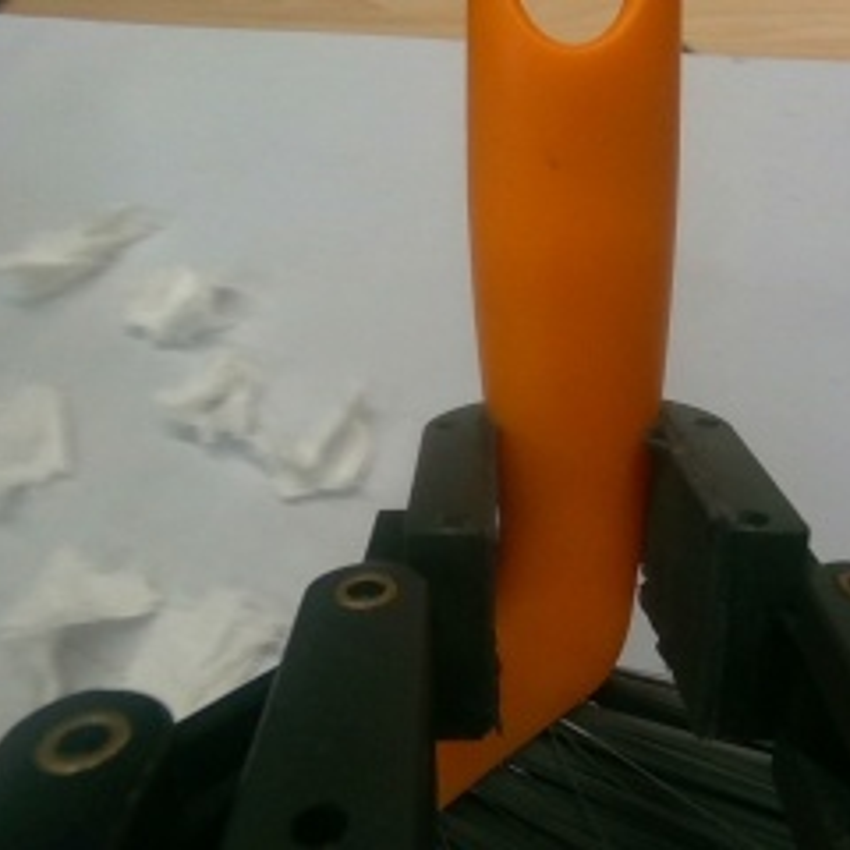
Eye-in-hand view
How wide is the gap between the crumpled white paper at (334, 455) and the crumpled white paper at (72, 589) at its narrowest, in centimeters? 5
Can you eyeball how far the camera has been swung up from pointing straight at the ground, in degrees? 38
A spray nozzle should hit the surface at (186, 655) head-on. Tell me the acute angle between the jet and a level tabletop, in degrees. 87
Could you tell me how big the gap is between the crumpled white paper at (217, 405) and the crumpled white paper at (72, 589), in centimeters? 5
